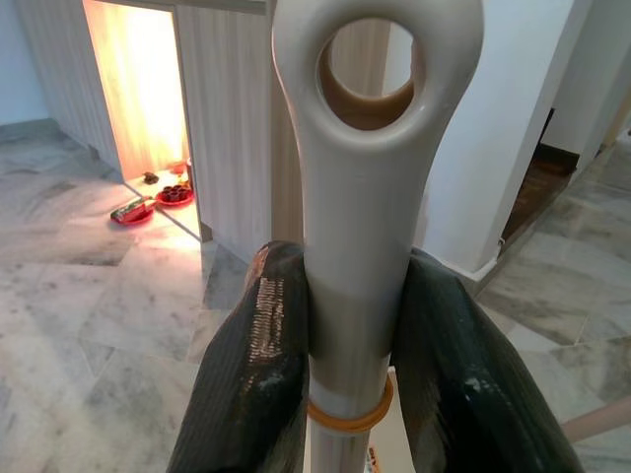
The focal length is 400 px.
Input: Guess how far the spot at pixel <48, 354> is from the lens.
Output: 1.011 m.
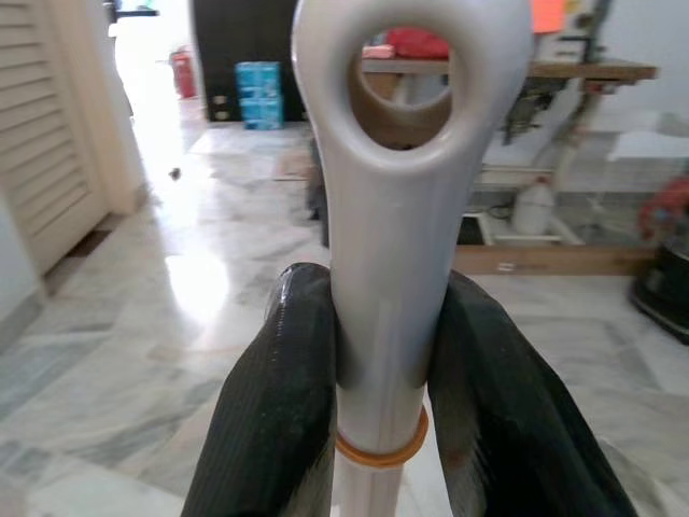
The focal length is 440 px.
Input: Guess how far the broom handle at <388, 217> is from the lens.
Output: 0.064 m.
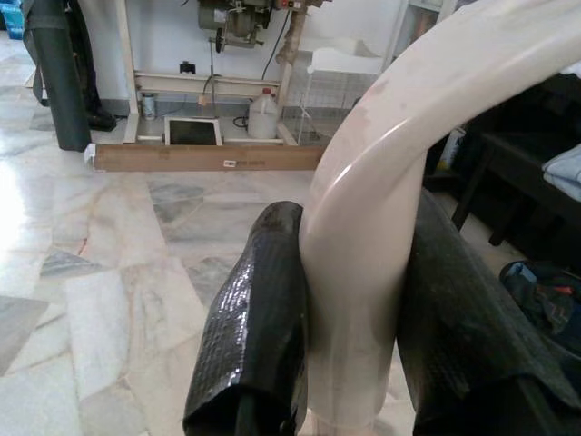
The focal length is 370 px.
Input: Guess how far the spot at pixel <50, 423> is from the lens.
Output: 0.686 m.
